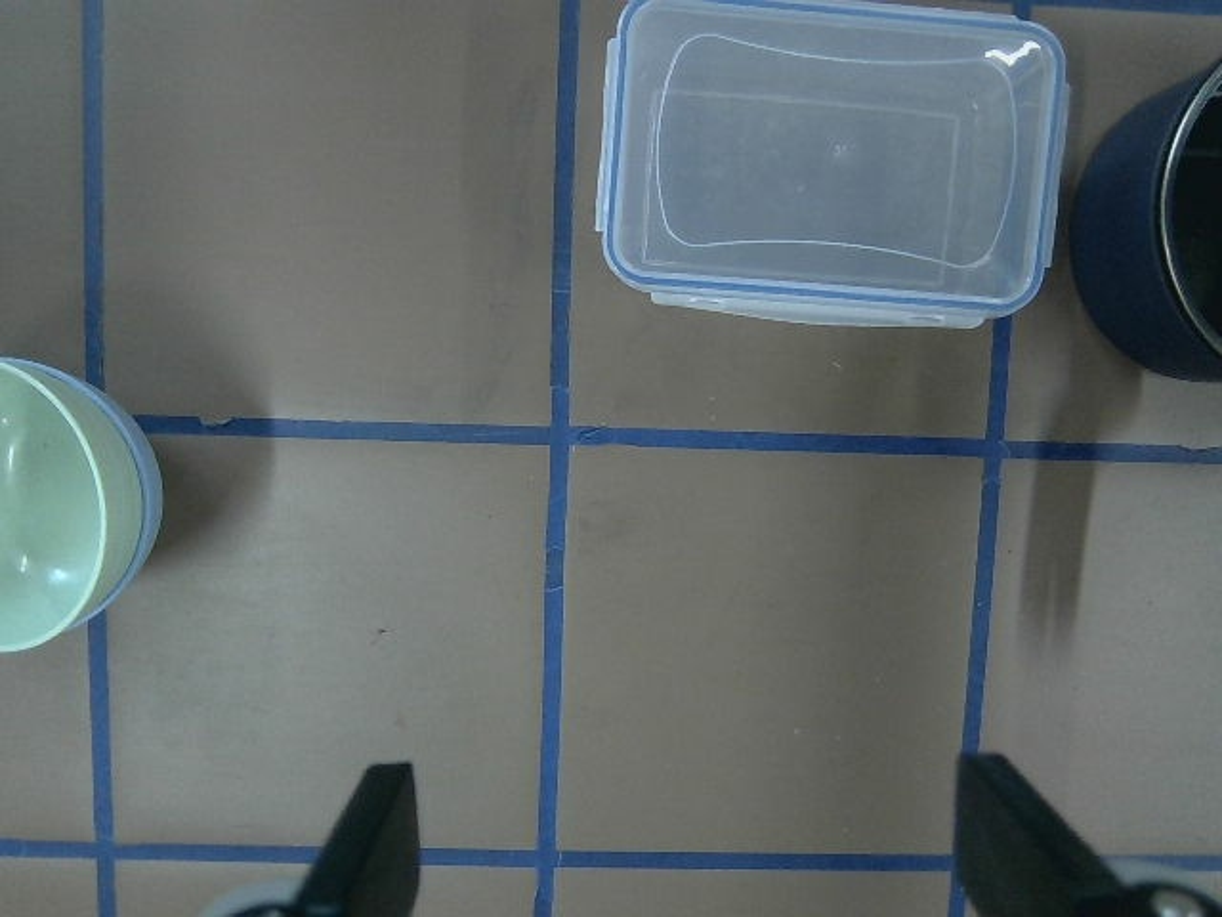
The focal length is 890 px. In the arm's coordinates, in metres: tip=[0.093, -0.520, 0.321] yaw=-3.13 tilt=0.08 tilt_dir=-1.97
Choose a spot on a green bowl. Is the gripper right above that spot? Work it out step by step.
Green bowl: at (69, 478)
Going straight down, the gripper lands at: (619, 544)
Gap right in the picture ≈ -0.285 m
Gap up in the picture ≈ 0.044 m
Picture right, in the arm's axes = (cos(yaw), sin(yaw)) = (cos(-3.13), sin(-3.13)) = (-1.000, -0.012)
Picture up, in the arm's axes = (-sin(yaw), cos(yaw)) = (0.012, -1.000)
Move = gap right × picture right + gap up × picture up = -0.285 × (-1.000, -0.012) + 0.044 × (0.012, -1.000) = (0.286, -0.041) m
New position = tip + move = (0.093, -0.520) + (0.286, -0.041) = (0.379, -0.561) m
Length of the move = √(0.286² + (-0.041)²) = 0.289 m
Lined up (within 0.02 m)? 0.289 ≥ 0.02, so no
